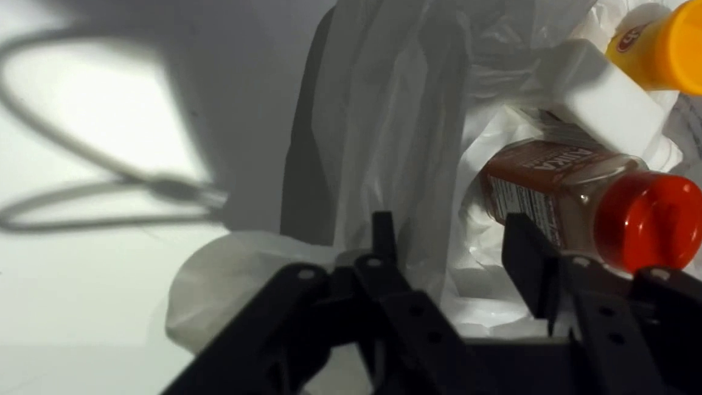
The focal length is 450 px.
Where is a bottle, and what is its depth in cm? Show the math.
Location: (541, 188)
Opposite edges: (486, 163), (701, 242)
Size in the image = √((701 - 486)² + (242 - 163)²) = 229 px
Real size ≈ 11.0 cm
Depth = focal length · real size / size in the image = 450 · 11.0 / 229 = 21.6 cm
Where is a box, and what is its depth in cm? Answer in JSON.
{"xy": [612, 100], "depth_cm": 22.2}
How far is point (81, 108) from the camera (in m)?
0.206
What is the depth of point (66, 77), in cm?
20.1
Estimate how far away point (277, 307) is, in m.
0.104
